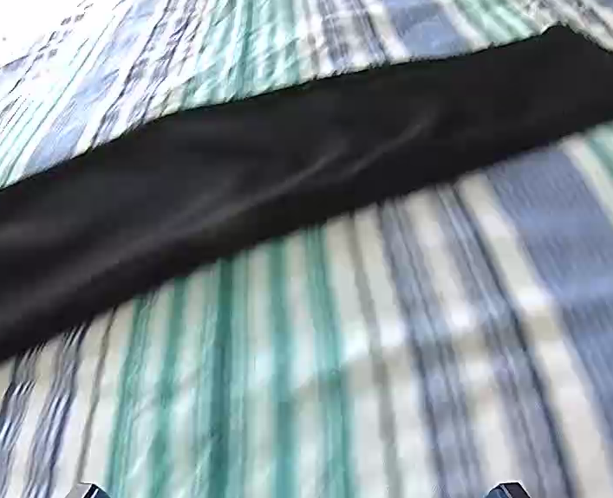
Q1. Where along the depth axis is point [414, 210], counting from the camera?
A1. Around 10.2 in

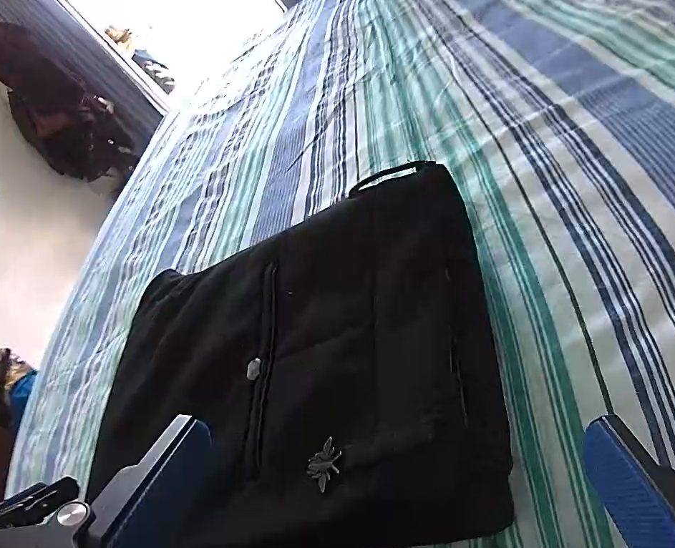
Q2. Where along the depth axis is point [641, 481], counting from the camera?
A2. Around 2.6 in

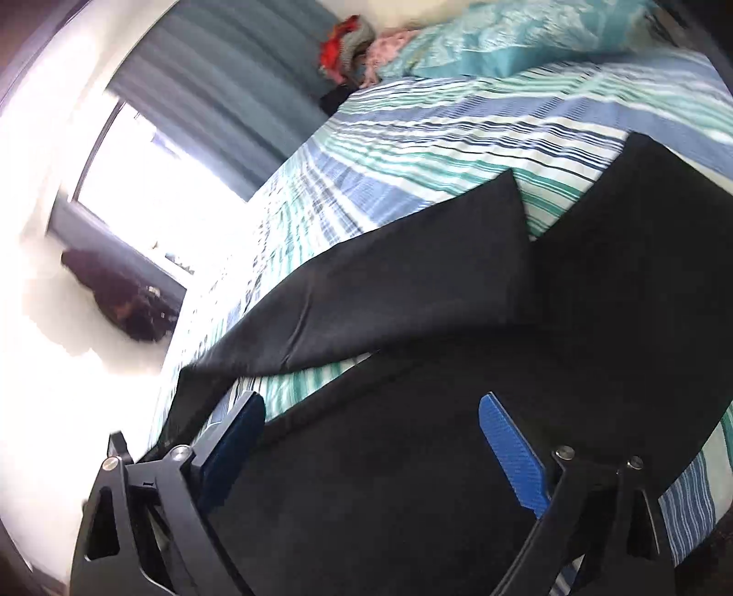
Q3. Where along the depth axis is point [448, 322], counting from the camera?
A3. Around 5.9 in

